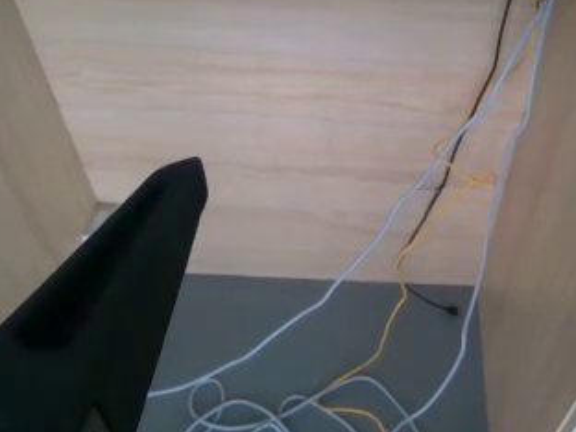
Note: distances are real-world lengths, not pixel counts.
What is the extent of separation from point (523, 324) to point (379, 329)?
0.400m

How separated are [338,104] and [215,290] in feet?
1.743

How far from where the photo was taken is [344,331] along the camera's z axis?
1.233 meters

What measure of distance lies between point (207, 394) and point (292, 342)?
0.179 m

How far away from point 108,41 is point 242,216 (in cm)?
39.8

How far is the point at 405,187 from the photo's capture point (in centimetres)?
108.4

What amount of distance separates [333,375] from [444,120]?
52.9cm

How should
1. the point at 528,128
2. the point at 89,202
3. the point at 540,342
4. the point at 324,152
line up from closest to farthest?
the point at 540,342
the point at 528,128
the point at 324,152
the point at 89,202

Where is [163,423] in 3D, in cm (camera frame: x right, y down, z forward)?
(-21.3, 37.1, 117.7)

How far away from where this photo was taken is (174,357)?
1256 millimetres

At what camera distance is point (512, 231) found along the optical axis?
3.133 ft

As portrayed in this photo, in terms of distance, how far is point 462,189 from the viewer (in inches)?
41.61

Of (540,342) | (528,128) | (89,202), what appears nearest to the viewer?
(540,342)

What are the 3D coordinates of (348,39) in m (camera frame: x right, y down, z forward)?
(0.090, -0.254, 0.892)

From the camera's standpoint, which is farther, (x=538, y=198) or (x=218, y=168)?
(x=218, y=168)

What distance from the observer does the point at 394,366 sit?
46.29 inches

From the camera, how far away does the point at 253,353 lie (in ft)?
4.045

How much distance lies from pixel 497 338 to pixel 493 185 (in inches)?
10.54

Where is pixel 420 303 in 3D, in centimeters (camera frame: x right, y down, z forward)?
(27.3, 18.1, 124.8)

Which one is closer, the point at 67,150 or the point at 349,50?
the point at 349,50

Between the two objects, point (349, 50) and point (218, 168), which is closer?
point (349, 50)

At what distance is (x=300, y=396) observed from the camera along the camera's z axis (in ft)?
3.838

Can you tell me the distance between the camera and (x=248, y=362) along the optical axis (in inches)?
48.19
